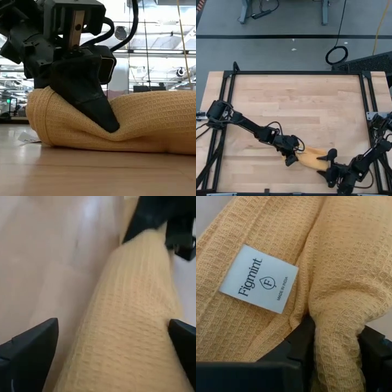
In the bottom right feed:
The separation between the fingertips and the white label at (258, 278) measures 5.0 centimetres.
